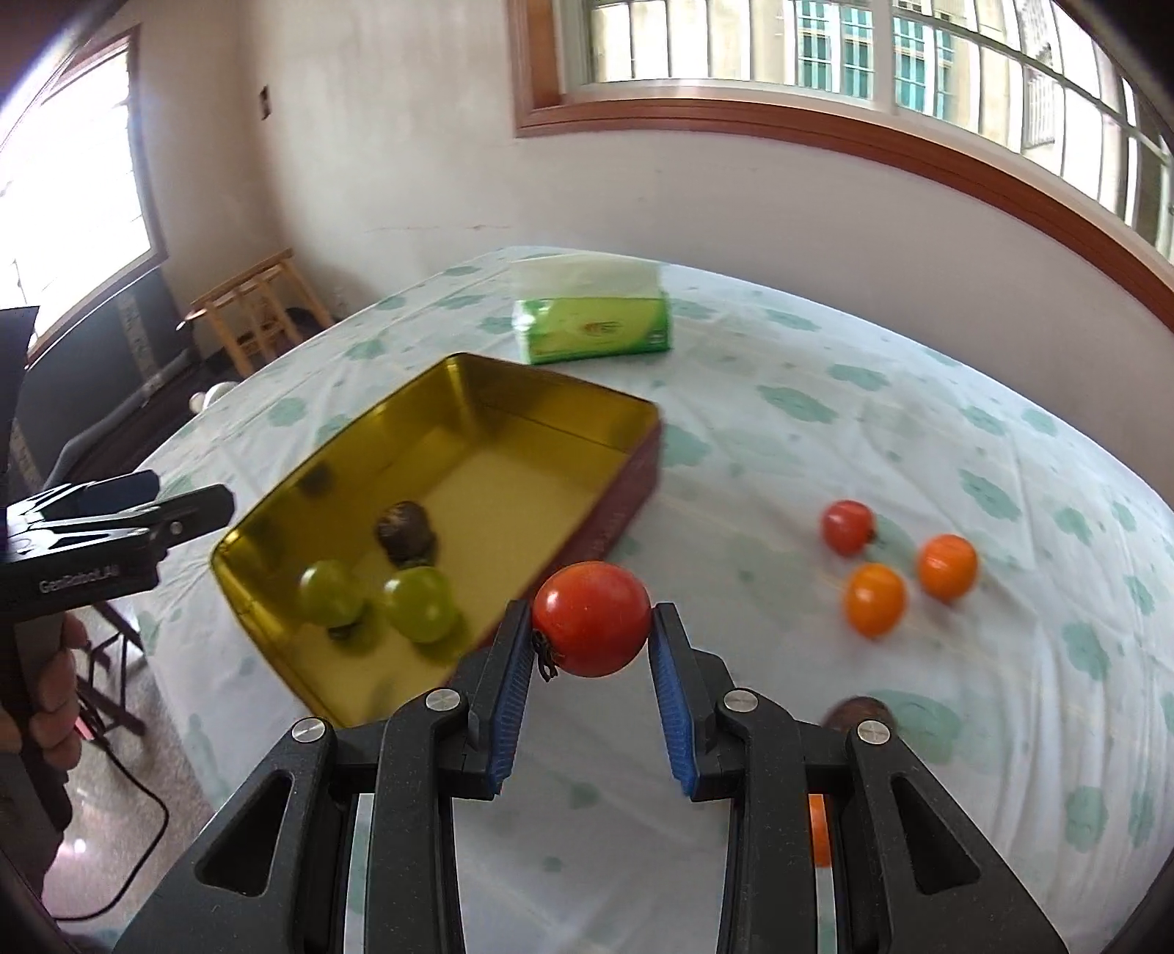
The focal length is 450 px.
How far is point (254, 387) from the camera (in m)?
0.43
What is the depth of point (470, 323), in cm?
47.7
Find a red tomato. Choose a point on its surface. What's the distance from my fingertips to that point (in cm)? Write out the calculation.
Where the fingertips would meet: pixel (592, 621), depth ≈ 12.9 cm
Red tomato: pixel (593, 610), depth ≈ 10.5 cm
Forward = object depth - fingertip depth = 10.5 - 12.9 = -2.4 cm
Right of the fingertips ≈ 0.0 cm
Down from the fingertips ≈ -0.9 cm
Distance = √(forward² + right² + down²) = √((-2.4)² + 0.0² + (-0.9)²) = 2.6 cm
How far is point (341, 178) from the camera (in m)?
1.25
